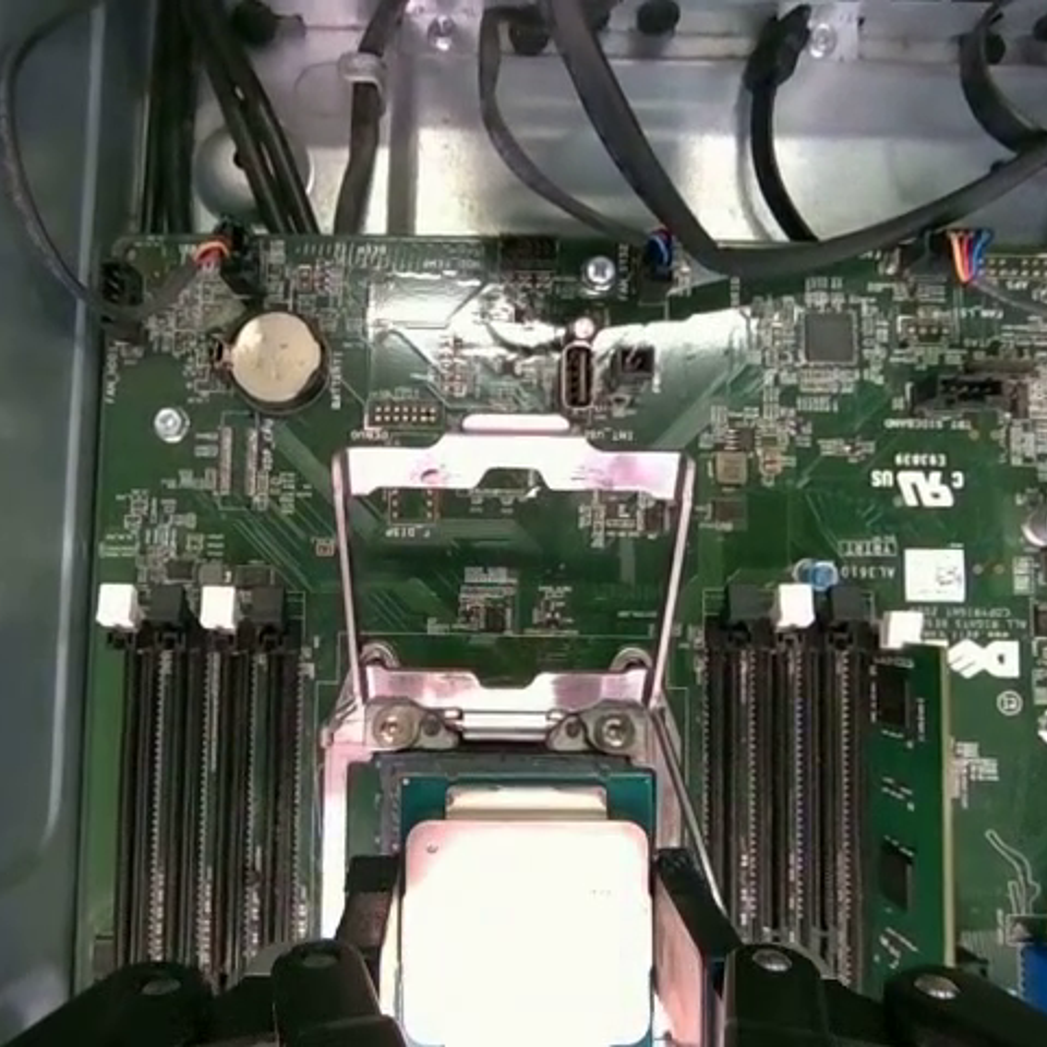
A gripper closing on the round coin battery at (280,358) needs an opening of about 0.022 metres.
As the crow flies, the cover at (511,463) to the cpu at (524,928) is 0.079 metres.
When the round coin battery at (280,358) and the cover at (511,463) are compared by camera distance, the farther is the round coin battery.
